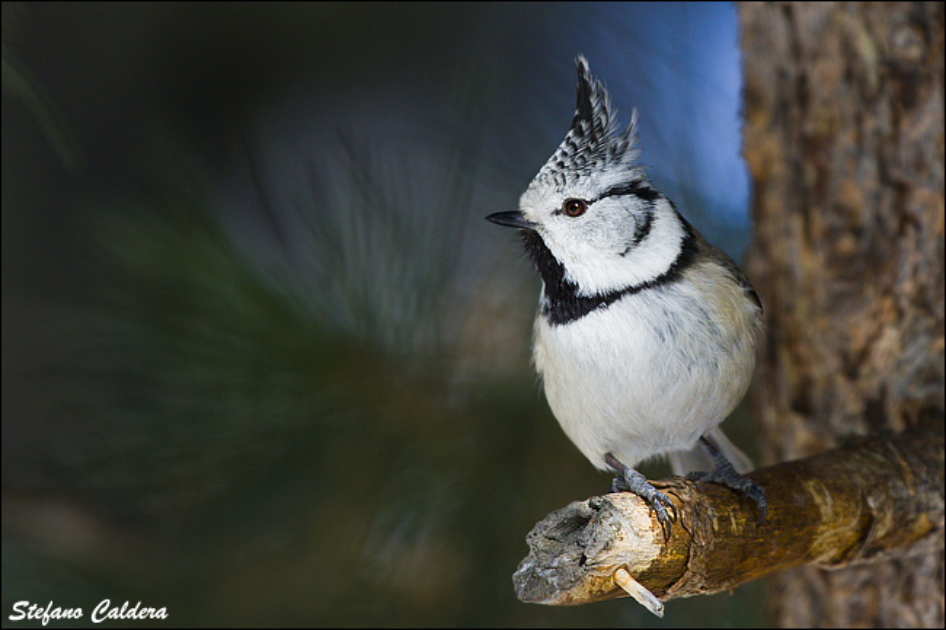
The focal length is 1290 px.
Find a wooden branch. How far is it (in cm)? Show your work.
Pixel: (731, 533)
Edges: (513, 576), (940, 486)
Span in pixels = √((940 − 513)² + (576 − 486)²) = 436 px
Physical span ≈ 9.4 cm
Depth = focal length × physical span / span in pixels = 1290 × 9.4 / 436 = 27.8 cm
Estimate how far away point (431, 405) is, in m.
0.33
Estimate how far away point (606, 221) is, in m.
0.28
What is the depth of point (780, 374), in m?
0.37
